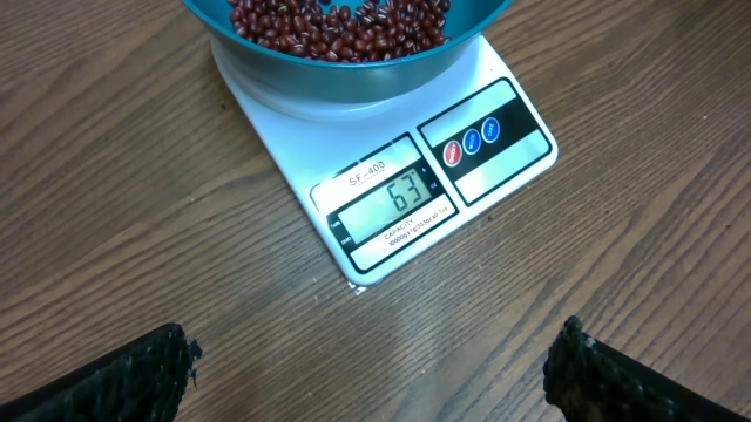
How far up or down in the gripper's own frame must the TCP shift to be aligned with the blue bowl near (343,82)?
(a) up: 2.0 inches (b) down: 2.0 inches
a
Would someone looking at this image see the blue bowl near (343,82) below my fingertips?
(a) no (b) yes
a
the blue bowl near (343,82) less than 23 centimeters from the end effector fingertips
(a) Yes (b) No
a
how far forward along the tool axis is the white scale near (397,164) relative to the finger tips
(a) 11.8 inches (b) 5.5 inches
b
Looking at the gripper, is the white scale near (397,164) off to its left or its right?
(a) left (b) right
b
